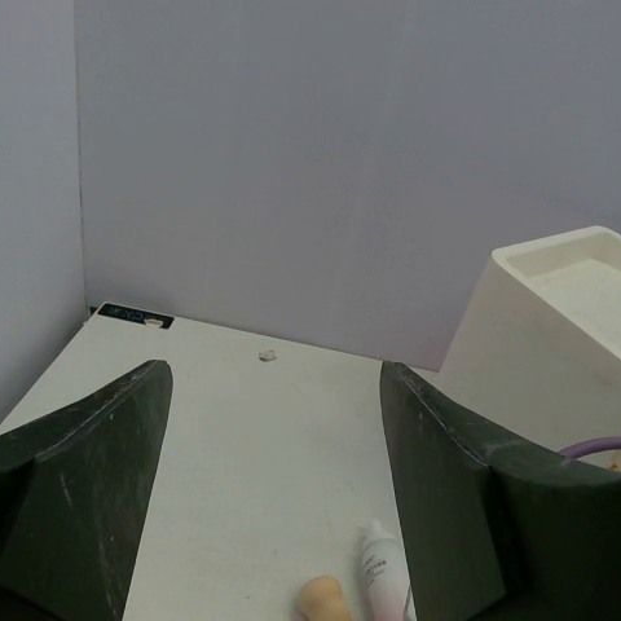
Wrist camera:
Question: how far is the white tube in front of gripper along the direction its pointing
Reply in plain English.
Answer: 2.0 cm along the approach axis.

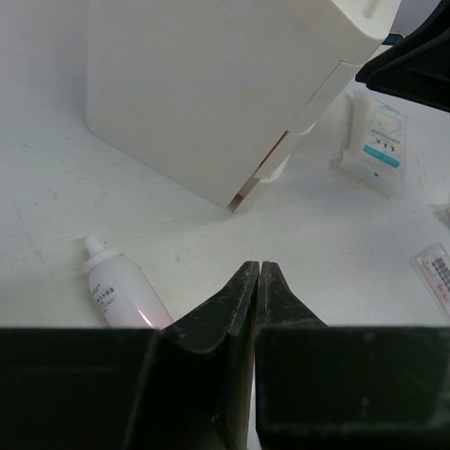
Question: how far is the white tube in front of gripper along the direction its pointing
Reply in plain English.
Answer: 6.2 cm along the approach axis.

